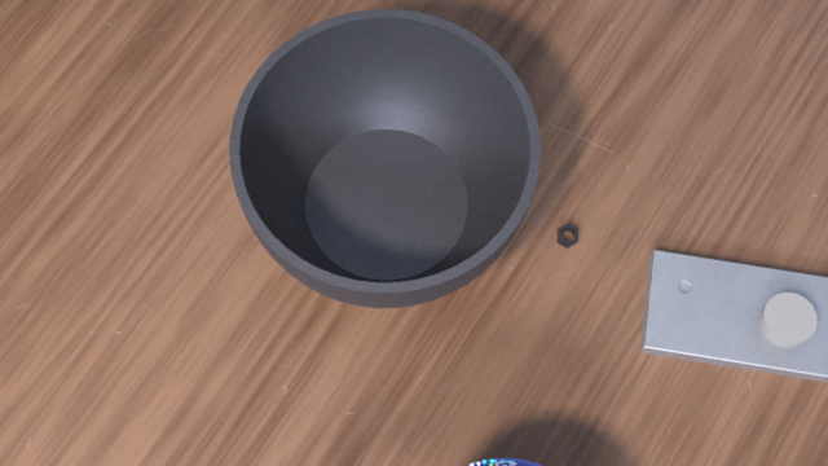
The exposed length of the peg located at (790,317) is 9 mm.
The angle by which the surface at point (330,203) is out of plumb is 90 degrees.
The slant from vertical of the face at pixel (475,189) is 40 degrees.
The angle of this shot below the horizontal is 69 degrees.
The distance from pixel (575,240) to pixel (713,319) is 73 mm.
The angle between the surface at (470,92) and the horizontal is 73 degrees.
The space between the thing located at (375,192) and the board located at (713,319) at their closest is 71 mm.
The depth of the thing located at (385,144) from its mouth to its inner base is 66 mm.
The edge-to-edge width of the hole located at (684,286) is 7 mm.
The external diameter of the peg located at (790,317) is 24 mm.
